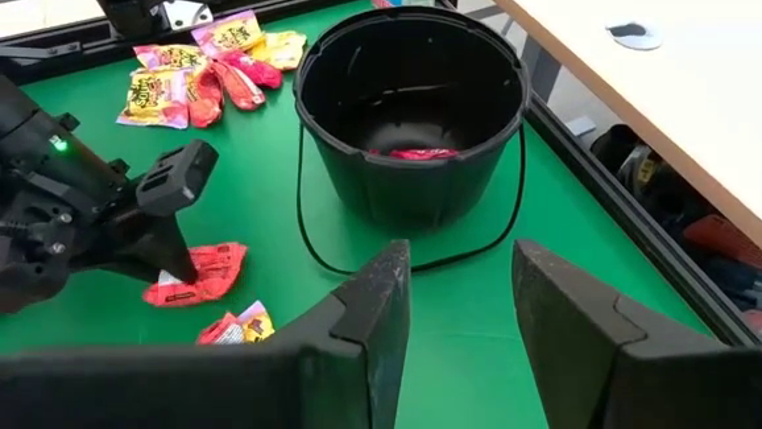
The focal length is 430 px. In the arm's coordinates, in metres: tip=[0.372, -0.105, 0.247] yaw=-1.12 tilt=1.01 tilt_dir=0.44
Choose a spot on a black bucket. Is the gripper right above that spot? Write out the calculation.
Black bucket: pixel (410, 112)
Spot straight below the gripper: (432, 425)
Error right in the picture ≈ -0.019 m
Error up in the picture ≈ 0.282 m
Picture right, in the arm's axes = (cos(yaw), sin(yaw)) = (cos(-1.12), sin(-1.12)) = (0.436, -0.900)
Picture up, in the arm's axes = (-sin(yaw), cos(yaw)) = (0.900, 0.436)
Move = error right · picture right + error up · picture up = -0.019 · (0.436, -0.900) + 0.282 · (0.900, 0.436) = (0.246, 0.140) m
Target = tip + move = (0.372, -0.105) + (0.246, 0.140) = (0.618, 0.035) m
Length of the move = √(0.246² + 0.140²) = 0.283 m
Lined up (within 0.02 m)? 0.283 ≥ 0.02, so no
